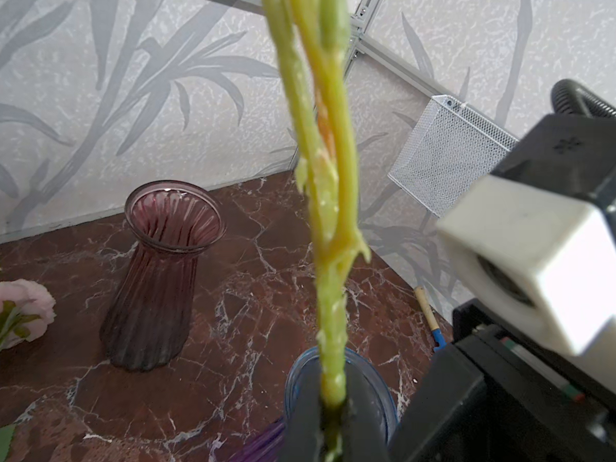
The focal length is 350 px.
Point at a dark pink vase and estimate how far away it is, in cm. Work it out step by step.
Pixel: (171, 210)
Opposite edges: (144, 370), (182, 182)
Apparent size = √((182 - 144)² + (370 - 182)²) = 192 px
True size ≈ 22.1 cm
Depth = focal length · true size / apparent size = 350 · 22.1 / 192 = 40.3 cm
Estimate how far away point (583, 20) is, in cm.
59.3
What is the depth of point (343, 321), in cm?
7.7
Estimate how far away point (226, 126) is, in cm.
71.1
